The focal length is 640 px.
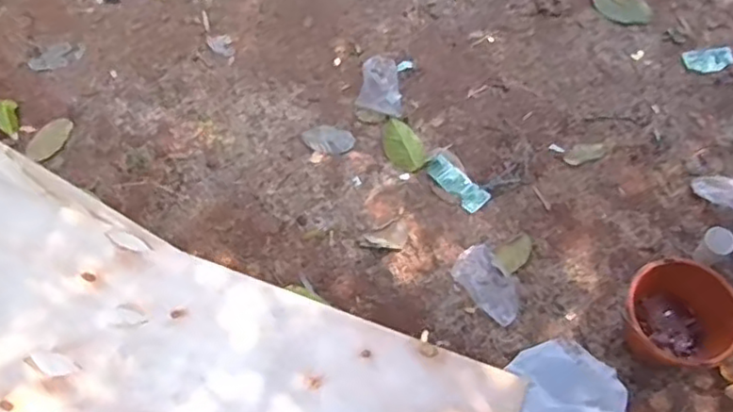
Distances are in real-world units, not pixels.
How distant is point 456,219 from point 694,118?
744 millimetres

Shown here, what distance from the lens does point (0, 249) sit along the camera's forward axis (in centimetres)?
154.1

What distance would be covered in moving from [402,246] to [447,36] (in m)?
0.679

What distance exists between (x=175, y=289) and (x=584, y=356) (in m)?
0.946

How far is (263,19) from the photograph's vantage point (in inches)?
76.87

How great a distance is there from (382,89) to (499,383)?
2.790ft

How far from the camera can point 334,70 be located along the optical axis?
1.876 metres

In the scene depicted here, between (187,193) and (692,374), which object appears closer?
(692,374)

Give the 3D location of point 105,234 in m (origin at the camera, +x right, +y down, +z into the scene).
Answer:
(-0.620, 0.071, 1.552)

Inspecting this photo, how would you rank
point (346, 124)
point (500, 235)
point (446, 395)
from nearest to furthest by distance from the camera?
point (446, 395) → point (500, 235) → point (346, 124)

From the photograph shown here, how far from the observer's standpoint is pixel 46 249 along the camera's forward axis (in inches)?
60.75

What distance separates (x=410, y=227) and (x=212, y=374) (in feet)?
1.971

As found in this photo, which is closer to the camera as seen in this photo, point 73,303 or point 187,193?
point 73,303

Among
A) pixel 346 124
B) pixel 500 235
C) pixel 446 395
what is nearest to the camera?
pixel 446 395

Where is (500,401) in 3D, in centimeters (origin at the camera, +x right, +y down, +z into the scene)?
(29.1, 42.3, 135.5)

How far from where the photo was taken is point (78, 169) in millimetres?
1727

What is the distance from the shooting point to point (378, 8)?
196.2 centimetres

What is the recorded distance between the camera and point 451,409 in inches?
53.19

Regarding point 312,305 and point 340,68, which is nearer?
point 312,305

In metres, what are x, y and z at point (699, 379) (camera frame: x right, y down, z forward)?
(0.771, 0.401, 1.443)

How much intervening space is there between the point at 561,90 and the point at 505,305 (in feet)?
2.211

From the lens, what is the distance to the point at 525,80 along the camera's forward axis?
183.6 cm

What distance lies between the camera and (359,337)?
4.720ft
